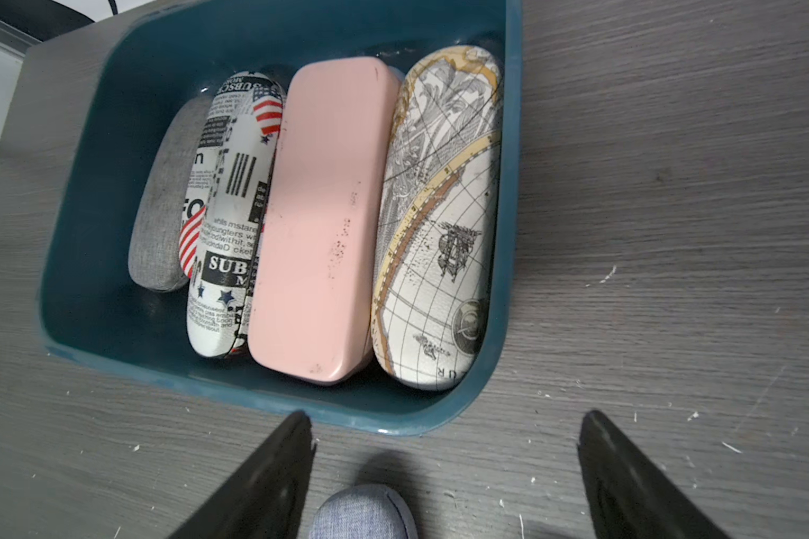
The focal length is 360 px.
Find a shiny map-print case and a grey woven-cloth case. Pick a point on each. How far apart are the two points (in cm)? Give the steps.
Shiny map-print case: at (441, 212), depth ≈ 16.2 cm
Grey woven-cloth case: at (160, 212), depth ≈ 28.0 cm
Gap in the image plane ≈ 22.5 cm
Depth gap = 28.0 - 16.2 = 11.8 cm
Total distance = √(gap in the image plane² + depth gap²) = √(22.5² + 11.8²) = 25.4 cm
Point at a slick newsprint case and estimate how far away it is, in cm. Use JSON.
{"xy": [232, 212], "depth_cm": 20.3}
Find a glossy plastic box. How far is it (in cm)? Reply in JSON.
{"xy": [302, 8], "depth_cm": 25.2}
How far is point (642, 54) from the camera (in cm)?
22.0
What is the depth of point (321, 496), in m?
0.233
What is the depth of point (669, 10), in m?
0.220
